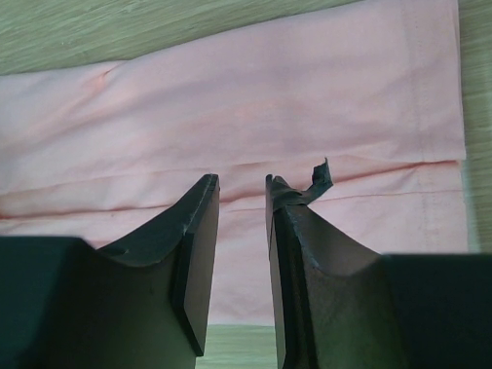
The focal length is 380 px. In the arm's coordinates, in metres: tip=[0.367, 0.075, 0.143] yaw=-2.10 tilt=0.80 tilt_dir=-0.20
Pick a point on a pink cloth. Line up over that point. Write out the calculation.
Pink cloth: pixel (83, 152)
Going straight down, the gripper lands at: (300, 141)
Gap right in the image ~ -0.185 m
Gap up in the image ~ -0.018 m
Image right, in the arm's axes = (cos(yaw), sin(yaw)) = (cos(-2.10), sin(-2.10)) = (-0.505, -0.863)
Image up, in the arm's axes = (-sin(yaw), cos(yaw)) = (0.863, -0.505)
Move = gap right * image right + gap up * image up = -0.185 * (-0.505, -0.863) + (-0.018) * (0.863, -0.505) = (0.078, 0.169) m
Target = tip + move = (0.367, 0.075) + (0.078, 0.169) = (0.445, 0.244) m
Length of the move = sqrt(0.078**2 + 0.169**2) = 0.186 m
Lined up before the move (within 0.02 m)? 0.186 >= 0.02, so no
